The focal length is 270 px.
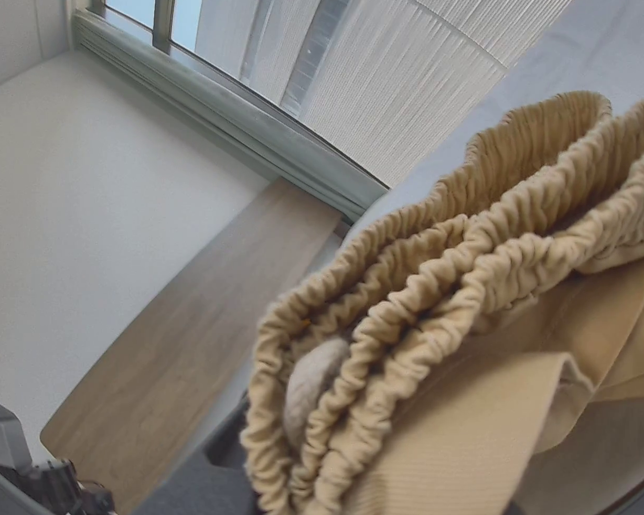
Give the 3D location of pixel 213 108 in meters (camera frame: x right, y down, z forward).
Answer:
(-0.539, -0.717, 1.152)

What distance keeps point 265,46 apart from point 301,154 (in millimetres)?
553

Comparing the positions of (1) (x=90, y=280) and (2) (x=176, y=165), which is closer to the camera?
(1) (x=90, y=280)

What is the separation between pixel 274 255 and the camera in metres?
1.138

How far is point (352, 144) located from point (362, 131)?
8.5 cm

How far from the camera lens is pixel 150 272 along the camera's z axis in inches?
38.01

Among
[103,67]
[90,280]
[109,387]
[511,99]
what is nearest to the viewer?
[511,99]

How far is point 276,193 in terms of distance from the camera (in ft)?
4.254

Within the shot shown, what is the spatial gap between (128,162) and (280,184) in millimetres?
785

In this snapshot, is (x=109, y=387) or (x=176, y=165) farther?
(x=176, y=165)

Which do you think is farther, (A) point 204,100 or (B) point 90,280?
(A) point 204,100

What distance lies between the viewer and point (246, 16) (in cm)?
93.6

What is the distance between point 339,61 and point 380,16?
252 millimetres

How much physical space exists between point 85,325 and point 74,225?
0.448 m

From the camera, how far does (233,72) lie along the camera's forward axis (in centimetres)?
119.5

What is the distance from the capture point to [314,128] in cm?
121.7

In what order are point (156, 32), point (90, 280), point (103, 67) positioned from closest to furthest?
point (90, 280) < point (156, 32) < point (103, 67)

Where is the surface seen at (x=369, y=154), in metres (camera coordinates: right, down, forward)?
(0.217, -0.463, 1.169)

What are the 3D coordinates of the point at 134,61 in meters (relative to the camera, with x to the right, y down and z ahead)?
(-1.097, -1.094, 1.121)

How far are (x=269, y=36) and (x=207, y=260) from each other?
1023 mm

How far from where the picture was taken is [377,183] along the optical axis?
117.7 centimetres

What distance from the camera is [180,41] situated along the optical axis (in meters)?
1.182

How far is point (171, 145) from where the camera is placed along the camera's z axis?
4.116 ft
